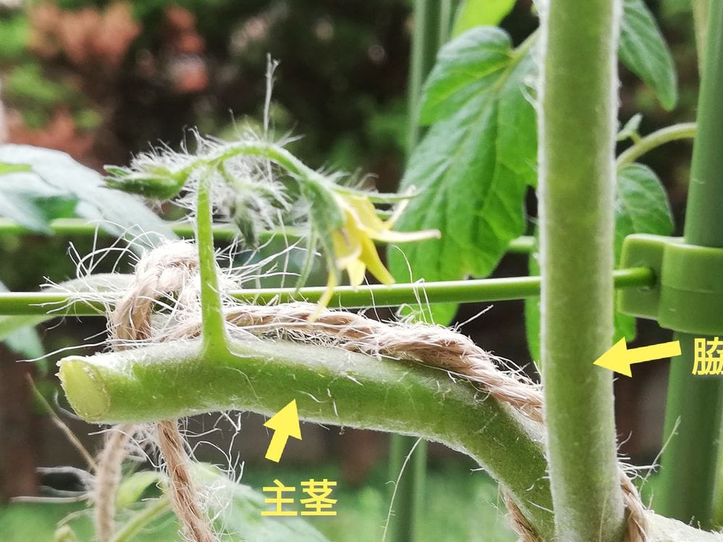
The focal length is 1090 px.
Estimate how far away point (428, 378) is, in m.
0.18
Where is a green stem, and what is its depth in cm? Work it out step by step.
Position in the image: (316, 401)
Edges: (62, 360), (542, 439)
Size in the image = sqrt((542 - 62)^2 + (439 - 360)^2) = 486 px
Real size: about 7.8 cm
Depth = focal length * real size / size in the image = 1090 * 7.8 / 486 = 17.5 cm
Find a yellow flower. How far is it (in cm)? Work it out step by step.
Position in the image: (363, 242)
Edges: (313, 320), (405, 200)
Size in the image = sqrt((405 - 313)^2 + (320 - 200)^2) = 151 px
Real size: about 2.2 cm
Depth = focal length * real size / size in the image = 1090 * 2.2 / 151 = 15.9 cm
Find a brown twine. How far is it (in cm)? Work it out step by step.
Position in the image: (368, 337)
Edges: (142, 259), (642, 528)
Size in the image = sqrt((642 - 142)^2 + (528 - 259)^2) = 568 px
Real size: about 9.7 cm
Depth = focal length * real size / size in the image = 1090 * 9.7 / 568 = 18.6 cm
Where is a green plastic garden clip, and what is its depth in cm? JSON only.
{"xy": [693, 286], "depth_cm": 20.1}
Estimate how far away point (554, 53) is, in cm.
14.8
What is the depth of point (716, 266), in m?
0.20
